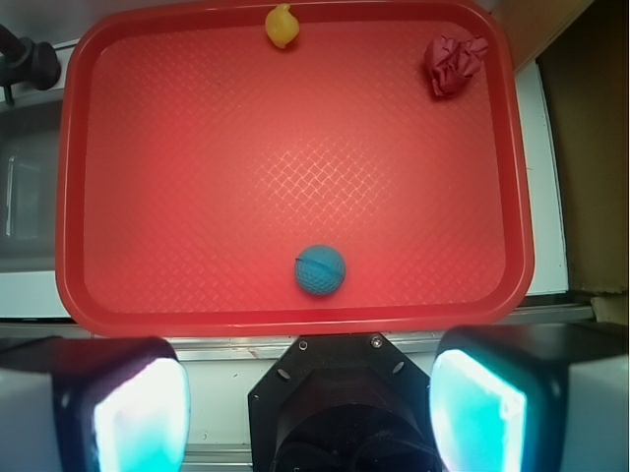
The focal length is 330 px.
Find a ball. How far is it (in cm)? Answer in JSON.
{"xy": [321, 268], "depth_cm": 27.1}
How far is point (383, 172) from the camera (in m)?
0.299
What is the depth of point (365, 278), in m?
0.291
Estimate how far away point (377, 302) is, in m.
0.289
